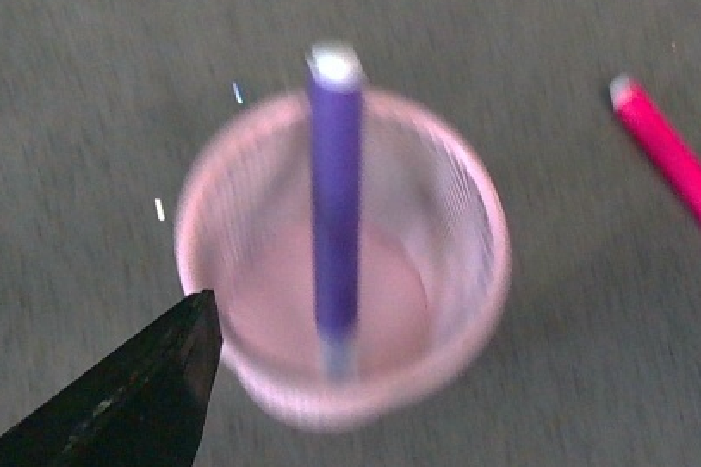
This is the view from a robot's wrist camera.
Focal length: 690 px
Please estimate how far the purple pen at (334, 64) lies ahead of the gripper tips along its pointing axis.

10.0 cm.

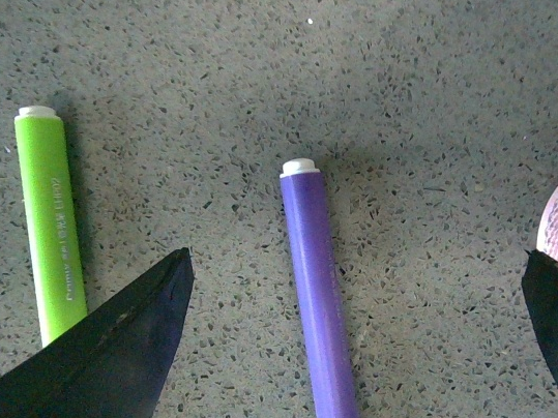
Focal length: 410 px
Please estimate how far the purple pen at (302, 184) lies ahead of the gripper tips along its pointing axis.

5.4 cm.

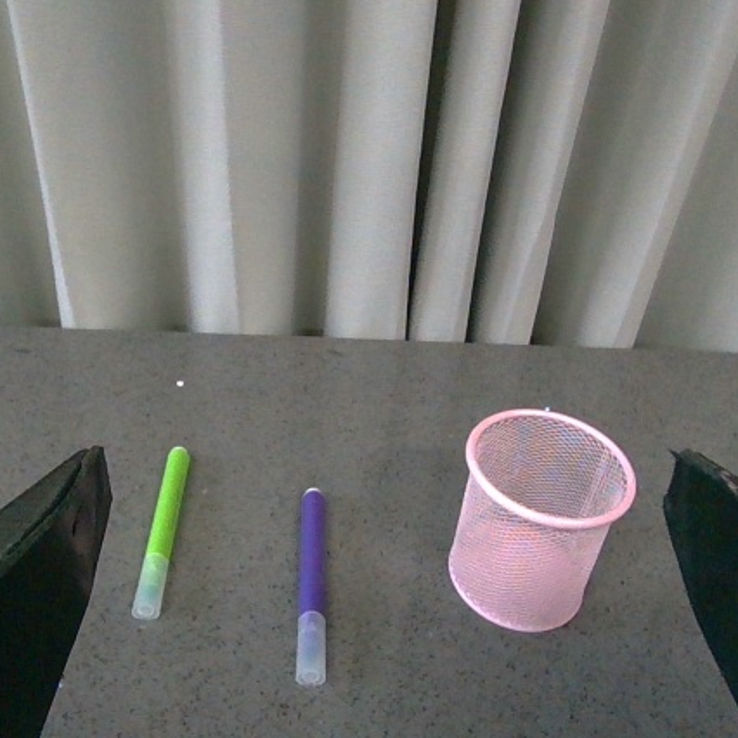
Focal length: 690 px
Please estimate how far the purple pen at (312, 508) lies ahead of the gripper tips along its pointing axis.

26.3 cm.

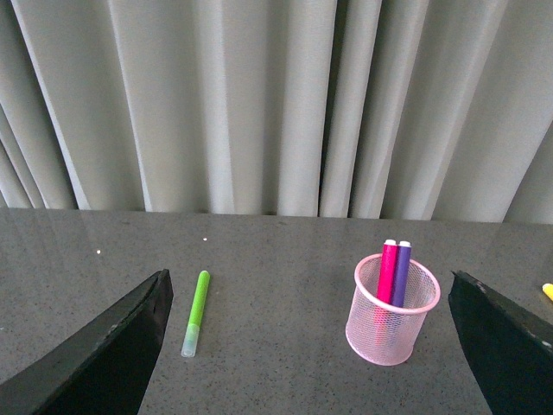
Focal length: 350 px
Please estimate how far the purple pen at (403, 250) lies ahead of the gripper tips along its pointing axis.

21.6 cm.

